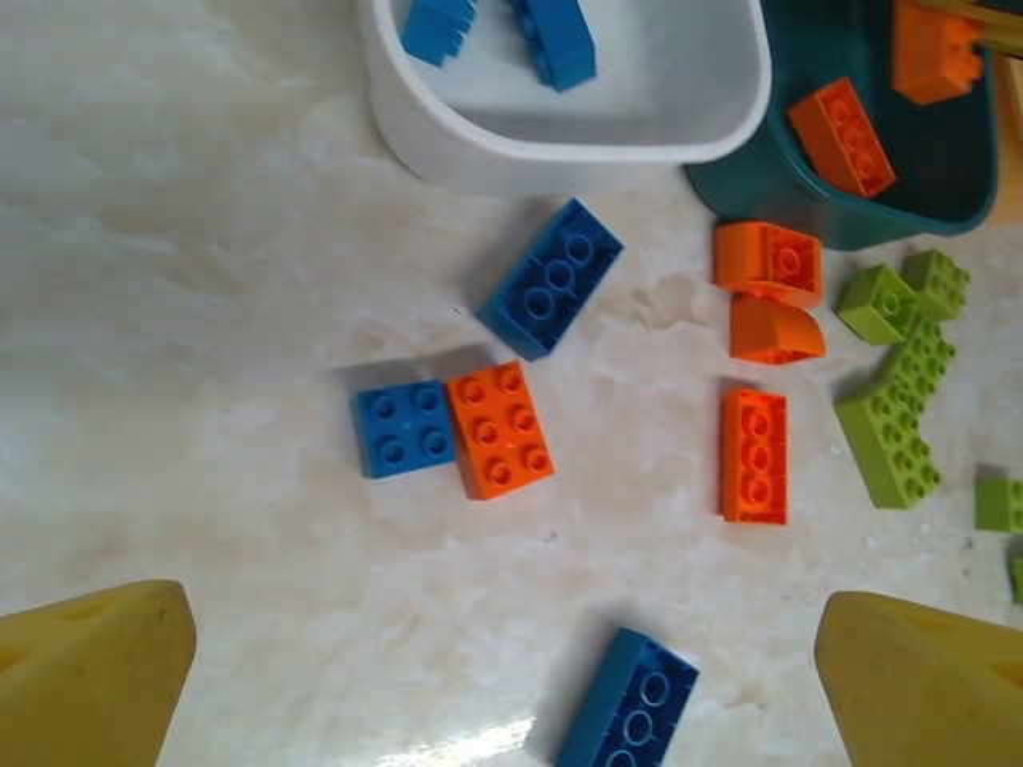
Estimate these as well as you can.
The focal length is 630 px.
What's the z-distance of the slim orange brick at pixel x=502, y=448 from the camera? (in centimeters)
The estimated depth of the slim orange brick at pixel x=502, y=448 from the camera is 24.0 centimeters.
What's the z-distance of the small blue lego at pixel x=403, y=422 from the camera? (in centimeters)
The estimated depth of the small blue lego at pixel x=403, y=422 from the camera is 22.7 centimeters.
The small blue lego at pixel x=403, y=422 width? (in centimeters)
A gripper closing on the small blue lego at pixel x=403, y=422 needs an opening of about 3.4 centimeters.
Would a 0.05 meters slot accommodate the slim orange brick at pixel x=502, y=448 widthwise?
yes
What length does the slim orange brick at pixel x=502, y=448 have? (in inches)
A ruler laid along the slim orange brick at pixel x=502, y=448 would read about 1.8 inches.
